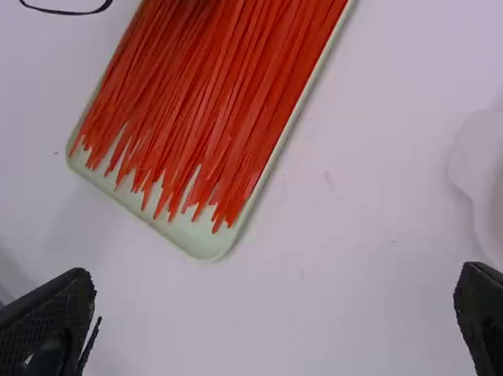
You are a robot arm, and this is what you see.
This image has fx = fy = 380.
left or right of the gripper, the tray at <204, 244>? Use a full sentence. To center on the tray at <204, 244>, the arm must translate left.
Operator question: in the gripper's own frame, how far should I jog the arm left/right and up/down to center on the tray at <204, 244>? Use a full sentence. In the gripper's own frame, pointing the fingers straight at the tray at <204, 244> calls for a shift of 0.066m left and 0.166m down.
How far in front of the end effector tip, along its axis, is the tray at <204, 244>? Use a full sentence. Along where the gripper points, the separation between its tips and the tray at <204, 244> is 0.213m.
